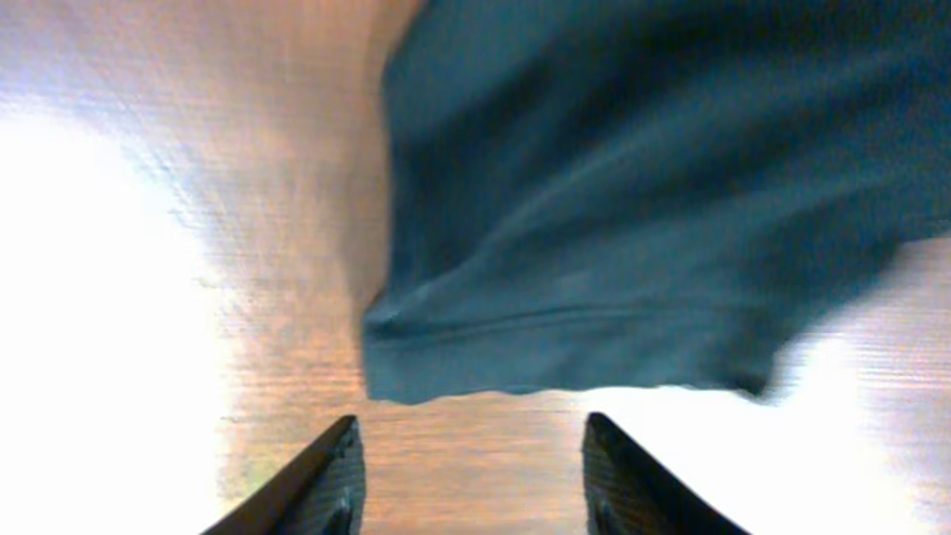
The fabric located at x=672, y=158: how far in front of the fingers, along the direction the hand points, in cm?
Approx. 3.6 centimetres.

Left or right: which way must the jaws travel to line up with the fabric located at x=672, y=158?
From what I can see, right.

